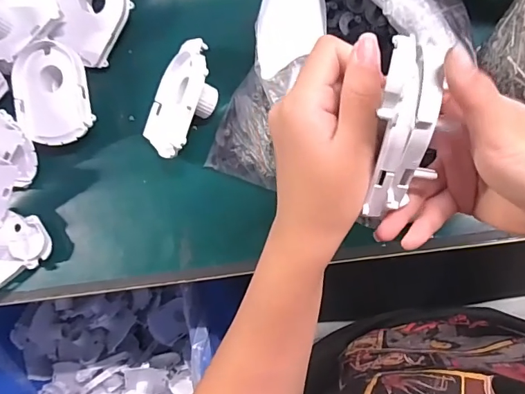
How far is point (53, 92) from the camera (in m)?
0.37
